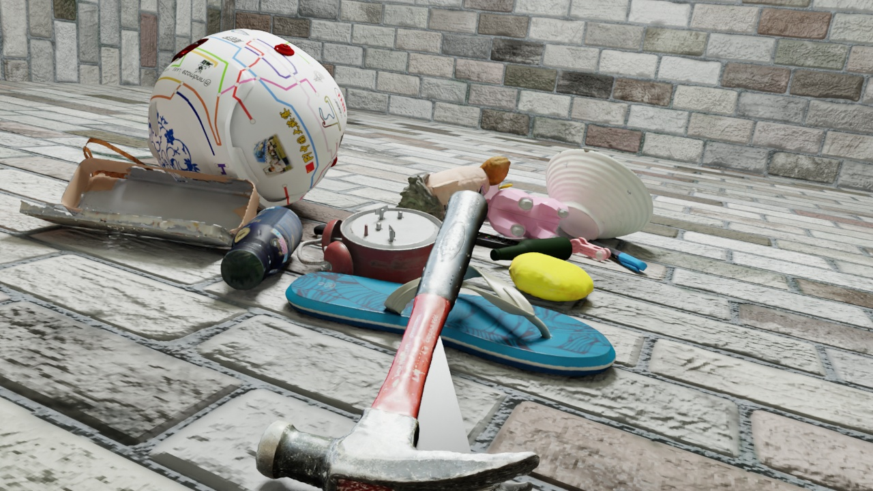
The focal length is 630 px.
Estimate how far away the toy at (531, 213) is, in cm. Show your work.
Opposite edges: (486, 194), (566, 215)
Physical span ≈ 12.1 cm
Span in the image = √((566 − 486)² + (215 − 194)²) = 83 px
Distance from the camera = focal length × physical span ÷ span in the image = 630 × 12.1 ÷ 83 = 91.8 cm
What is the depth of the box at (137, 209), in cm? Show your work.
Opposite edges: (21, 202), (234, 234)
Physical span ≈ 24.0 cm
Span in the image = √((234 − 21)² + (234 − 202)²) = 215 px
Distance from the camera = focal length × physical span ÷ span in the image = 630 × 24.0 ÷ 215 = 70.3 cm
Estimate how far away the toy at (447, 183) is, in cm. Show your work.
Opposite edges: (398, 204), (504, 180)
Physical span ≈ 15.3 cm
Span in the image = √((504 − 398)² + (204 − 180)²) = 109 px
Distance from the camera = focal length × physical span ÷ span in the image = 630 × 15.3 ÷ 109 = 88.4 cm
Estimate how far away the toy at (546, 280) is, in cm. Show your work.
Opposite edges: (509, 266), (592, 291)
Physical span ≈ 9.4 cm
Span in the image = √((592 − 509)² + (291 − 266)²) = 87 px
Distance from the camera = focal length × physical span ÷ span in the image = 630 × 9.4 ÷ 87 = 68.1 cm
